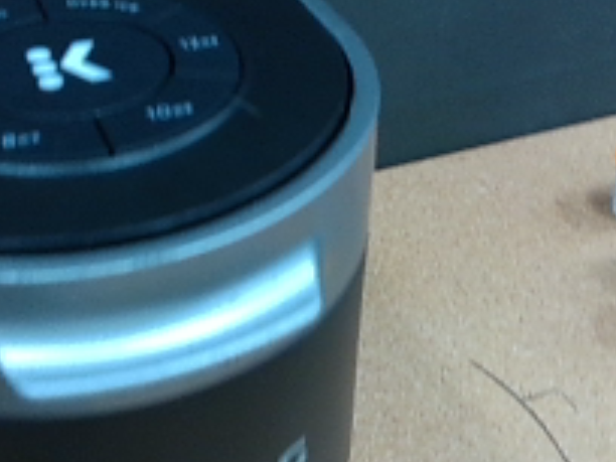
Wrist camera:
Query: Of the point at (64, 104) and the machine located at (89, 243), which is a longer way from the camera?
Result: The point at (64, 104)
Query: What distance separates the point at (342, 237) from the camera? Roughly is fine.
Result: 170 millimeters
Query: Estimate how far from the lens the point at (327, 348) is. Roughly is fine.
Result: 188 millimeters
